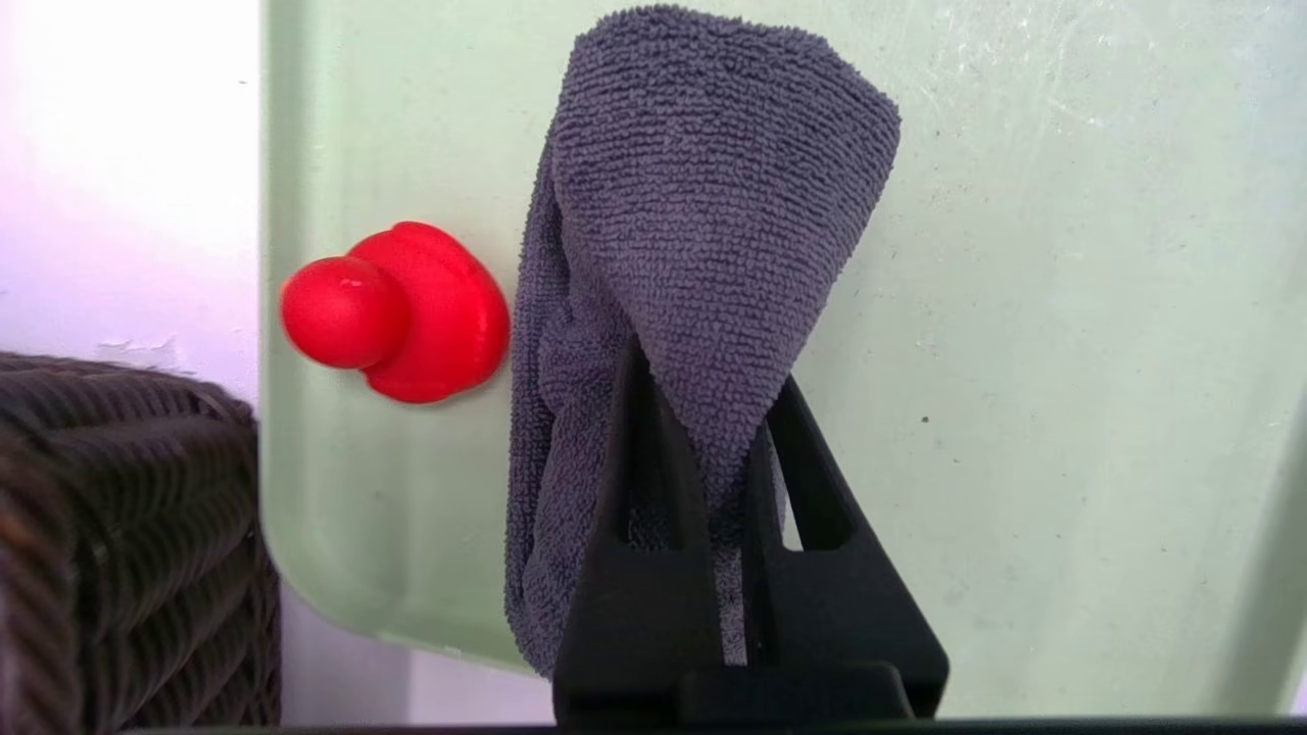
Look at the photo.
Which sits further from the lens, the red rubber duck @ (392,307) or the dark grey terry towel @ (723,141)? red rubber duck
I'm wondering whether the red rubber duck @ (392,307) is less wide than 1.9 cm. No.
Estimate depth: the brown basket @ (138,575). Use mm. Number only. 139
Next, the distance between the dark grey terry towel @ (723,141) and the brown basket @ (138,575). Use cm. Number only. 15.0
